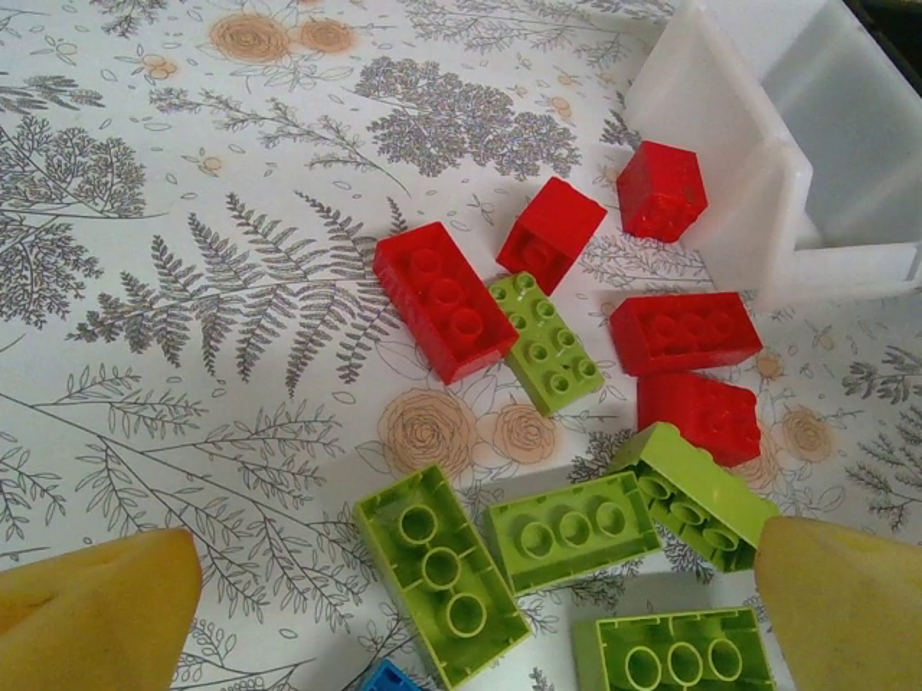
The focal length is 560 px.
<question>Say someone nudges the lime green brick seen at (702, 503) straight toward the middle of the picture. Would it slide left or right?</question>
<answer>left</answer>
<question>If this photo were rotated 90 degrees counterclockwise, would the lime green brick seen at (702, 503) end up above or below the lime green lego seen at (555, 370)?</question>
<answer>above</answer>
